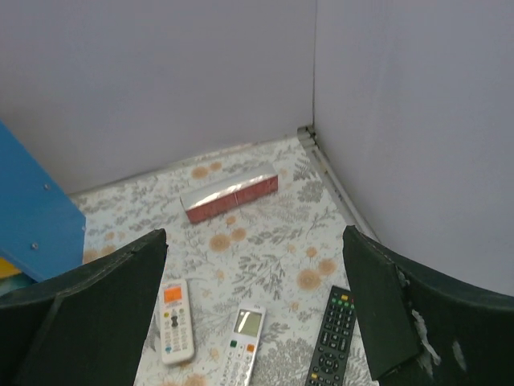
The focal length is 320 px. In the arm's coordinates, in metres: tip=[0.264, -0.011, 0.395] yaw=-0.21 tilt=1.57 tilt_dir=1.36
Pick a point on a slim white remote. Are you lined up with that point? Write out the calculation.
Slim white remote: pixel (242, 341)
Where the gripper would land, going straight down: (284, 383)
Error right in the picture ~ -0.060 m
Error up in the picture ~ 0.054 m
Picture right, in the arm's axes = (cos(yaw), sin(yaw)) = (cos(-0.21), sin(-0.21)) = (0.978, -0.208)
Picture up, in the arm's axes = (-sin(yaw), cos(yaw)) = (0.208, 0.978)
Move = error right * picture right + error up * picture up = -0.060 * (0.978, -0.208) + 0.054 * (0.208, 0.978) = (-0.047, 0.065) m
Target = tip + move = (0.264, -0.011) + (-0.047, 0.065) = (0.217, 0.054) m
Distance to move = sqrt((-0.047)**2 + 0.065**2) = 0.080 m
Lined up (within 0.02 m)? 0.080 >= 0.02, so no
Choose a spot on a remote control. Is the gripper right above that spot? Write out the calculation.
Remote control: pixel (174, 320)
Where the gripper would land, going straight down: (284, 383)
Error right in the picture ~ -0.170 m
Error up in the picture ~ 0.087 m
Picture right, in the arm's axes = (cos(yaw), sin(yaw)) = (cos(-0.21), sin(-0.21)) = (0.978, -0.208)
Picture up, in the arm's axes = (-sin(yaw), cos(yaw)) = (0.208, 0.978)
Move = error right * picture right + error up * picture up = -0.170 * (0.978, -0.208) + 0.087 * (0.208, 0.978) = (-0.148, 0.120) m
Target = tip + move = (0.264, -0.011) + (-0.148, 0.120) = (0.116, 0.109) m
Distance to move = sqrt((-0.148)**2 + 0.120**2) = 0.191 m
Lined up (within 0.02 m)? 0.191 >= 0.02, so no
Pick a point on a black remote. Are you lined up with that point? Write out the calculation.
Black remote: pixel (332, 334)
Where the gripper would land, going straight down: (284, 383)
Error right in the picture ~ 0.075 m
Error up in the picture ~ 0.061 m
Picture right, in the arm's axes = (cos(yaw), sin(yaw)) = (cos(-0.21), sin(-0.21)) = (0.978, -0.208)
Picture up, in the arm's axes = (-sin(yaw), cos(yaw)) = (0.208, 0.978)
Move = error right * picture right + error up * picture up = 0.075 * (0.978, -0.208) + 0.061 * (0.208, 0.978) = (0.086, 0.044) m
Target = tip + move = (0.264, -0.011) + (0.086, 0.044) = (0.350, 0.033) m
Distance to move = sqrt(0.086**2 + 0.044**2) = 0.097 m
Lined up (within 0.02 m)? 0.097 >= 0.02, so no
